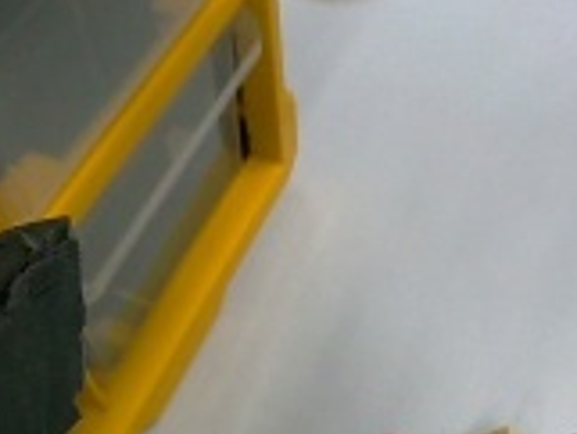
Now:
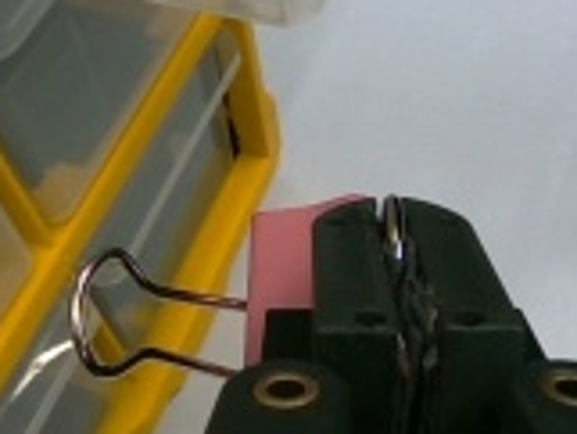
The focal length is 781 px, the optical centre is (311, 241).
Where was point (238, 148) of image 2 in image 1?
[248, 150]
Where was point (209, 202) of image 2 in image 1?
[210, 208]
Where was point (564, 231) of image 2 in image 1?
out of view
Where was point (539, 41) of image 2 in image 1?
out of view
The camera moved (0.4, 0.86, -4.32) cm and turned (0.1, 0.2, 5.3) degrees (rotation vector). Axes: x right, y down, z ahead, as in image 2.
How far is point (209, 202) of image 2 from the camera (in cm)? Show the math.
In image 1: (210, 208)
Lens distortion: small
Corrected for the turn = (210, 208) rotated by (-0.1, -0.2, -5.3) degrees = (205, 219)
Parallax in y = 219 − 202 = 17 px
Pixels from centre = 219 − 241 = -22 px
Depth = (focal length × move down − pixels from centre × move ahead) / parallax = (781 × 0.86 − (-22) × (-4.32)) / 17 = (671.66 − 95.04) / 17 = 576.62 / 17 = 33.9 cm
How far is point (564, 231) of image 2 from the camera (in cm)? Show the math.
In image 1: out of view, so can't triangulate
Estimated depth ≈ 36.3 cm
